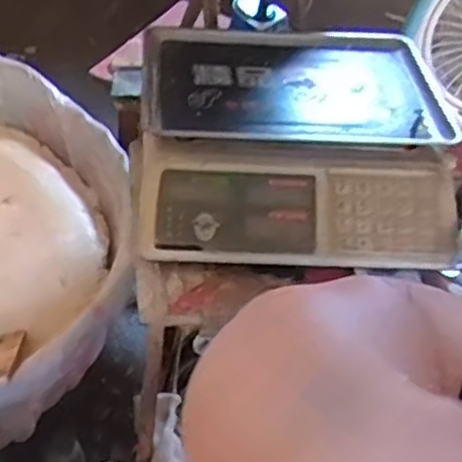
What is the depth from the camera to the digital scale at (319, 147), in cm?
78.7
